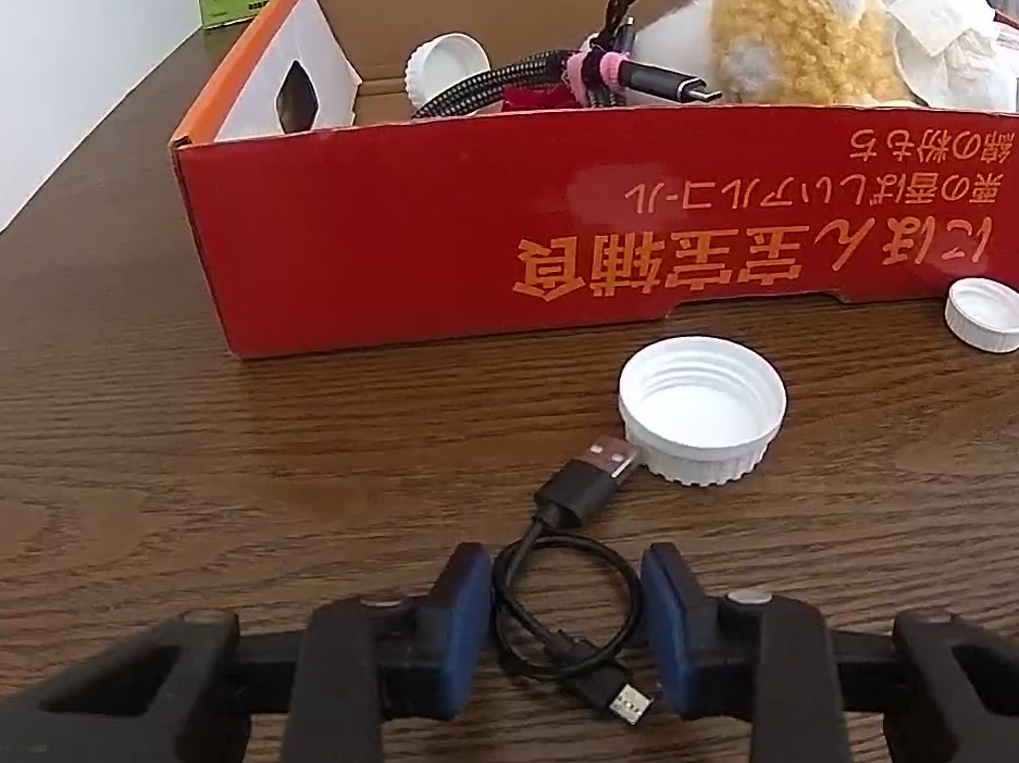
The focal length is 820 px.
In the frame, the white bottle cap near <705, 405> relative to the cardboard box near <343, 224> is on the right.
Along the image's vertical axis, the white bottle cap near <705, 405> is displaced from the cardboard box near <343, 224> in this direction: down.
